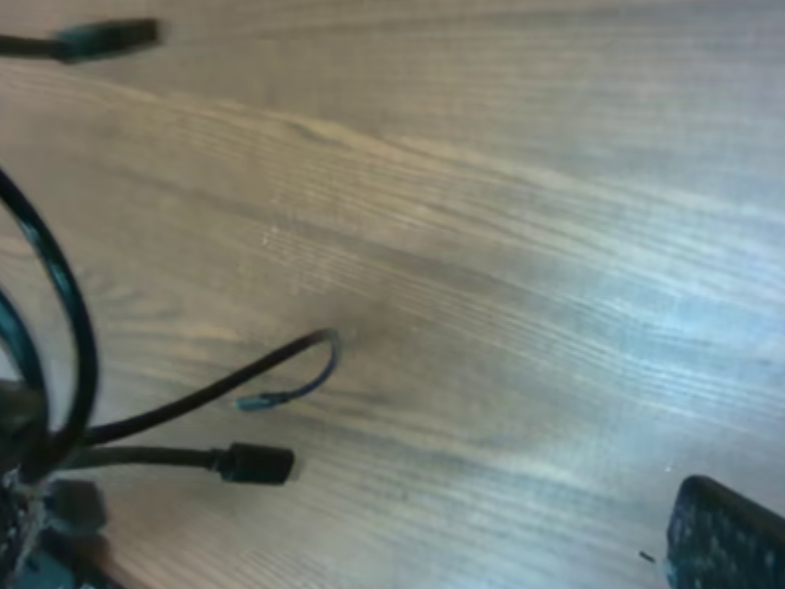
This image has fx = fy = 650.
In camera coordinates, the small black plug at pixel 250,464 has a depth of 17.2 in.
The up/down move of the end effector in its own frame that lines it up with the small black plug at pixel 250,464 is 9.1 in down.
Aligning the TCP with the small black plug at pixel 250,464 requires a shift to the left.
